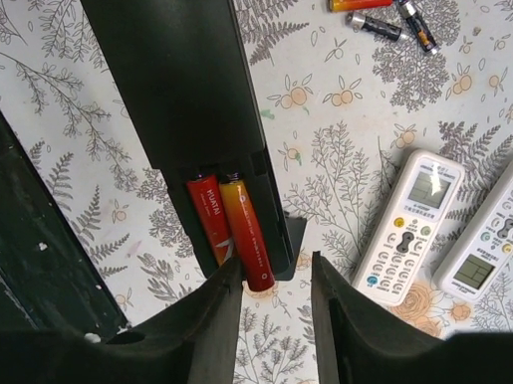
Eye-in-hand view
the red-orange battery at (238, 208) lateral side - left
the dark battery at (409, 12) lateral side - right
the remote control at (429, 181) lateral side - right
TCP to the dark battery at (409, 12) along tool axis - 20 cm
